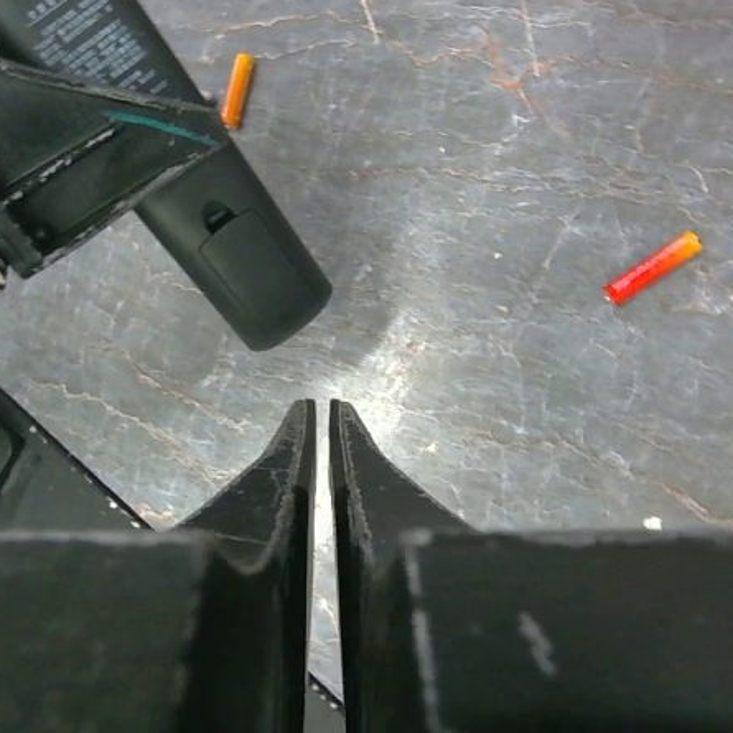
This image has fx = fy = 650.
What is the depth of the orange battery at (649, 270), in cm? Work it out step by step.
True size ≈ 4.3 cm
Edge pixels: (609, 298), (698, 238)
Size in pixels = √((698 − 609)² + (298 − 238)²) = 107 px
Distance from the camera = focal length × true size / size in pixels = 650 × 4.3 / 107 = 26.1 cm
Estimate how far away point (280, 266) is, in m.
0.261
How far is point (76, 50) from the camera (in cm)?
20.7
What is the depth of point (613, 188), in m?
0.293
